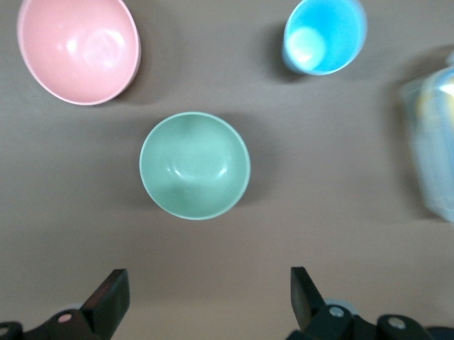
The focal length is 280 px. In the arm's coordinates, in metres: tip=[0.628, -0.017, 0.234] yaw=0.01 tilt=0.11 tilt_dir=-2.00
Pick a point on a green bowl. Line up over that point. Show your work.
Green bowl: pixel (194, 164)
Going straight down, the gripper lands at: (226, 180)
Error right in the picture ≈ -0.047 m
Error up in the picture ≈ 0.018 m
Picture right, in the arm's axes = (cos(yaw), sin(yaw)) = (cos(0.01), sin(0.01)) = (1.000, 0.010)
Picture up, in the arm's axes = (-sin(yaw), cos(yaw)) = (-0.010, 1.000)
Move = error right × picture right + error up × picture up = -0.047 × (1.000, 0.010) + 0.018 × (-0.010, 1.000) = (-0.047, 0.018) m
New position = tip + move = (0.628, -0.017) + (-0.047, 0.018) = (0.581, 0.001) m
Distance to move = √((-0.047)² + 0.018²) = 0.050 m
Lined up already (within 0.02 m)? 0.050 ≥ 0.02, so no
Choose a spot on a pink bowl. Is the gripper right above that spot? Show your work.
Pink bowl: pixel (77, 49)
Going straight down, the gripper lands at: (226, 180)
Error right in the picture ≈ -0.193 m
Error up in the picture ≈ 0.174 m
Picture right, in the arm's axes = (cos(yaw), sin(yaw)) = (cos(0.01), sin(0.01)) = (1.000, 0.010)
Picture up, in the arm's axes = (-sin(yaw), cos(yaw)) = (-0.010, 1.000)
Move = error right × picture right + error up × picture up = -0.193 × (1.000, 0.010) + 0.174 × (-0.010, 1.000) = (-0.195, 0.172) m
New position = tip + move = (0.628, -0.017) + (-0.195, 0.172) = (0.433, 0.155) m
Distance to move = √((-0.195)² + 0.172²) = 0.260 m
Lined up (within 0.02 m)? 0.260 ≥ 0.02, so no
